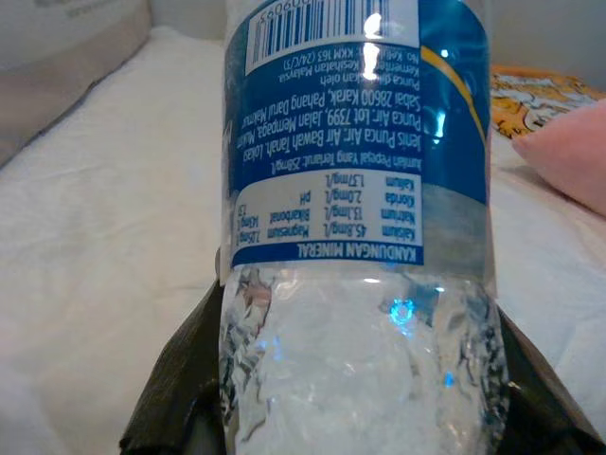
Question: Tell me how far into the scene the point at (76, 28) sits, measured from the camera.
Answer: ~23.1 inches

Question: Identify whichever of the point at (280, 247) and the point at (127, 184) lies farther from the camera.
Answer: the point at (127, 184)

Question: Estimate the camera's range to the point at (144, 347).
Answer: ~10.4 inches

Question: How far back from the lens is the point at (566, 184)?
Answer: ~21.7 inches

Question: Is the point at (93, 391) at a shallower depth than the point at (172, 376)? True or false?
Answer: false

Question: how far the point at (566, 184) from the point at (172, 376)
Answer: ~24.9 inches

